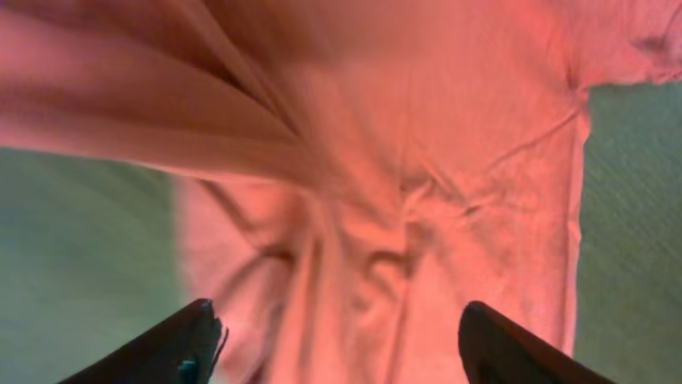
If I push the sleeve at [626, 31] from its left side, will it move away from the centre or toward the centre of the photo? away from the centre
Which side of the sleeve at [626, 31] do I nudge, left or right, so it ends up closer to the middle of the image? right
